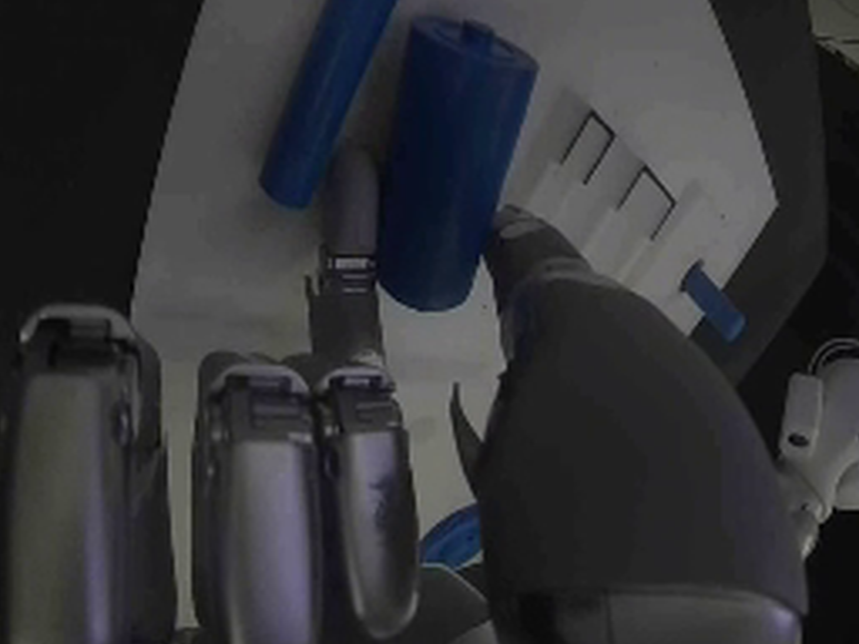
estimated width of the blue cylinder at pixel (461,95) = 1.2 in
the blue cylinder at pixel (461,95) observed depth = 3.9 in
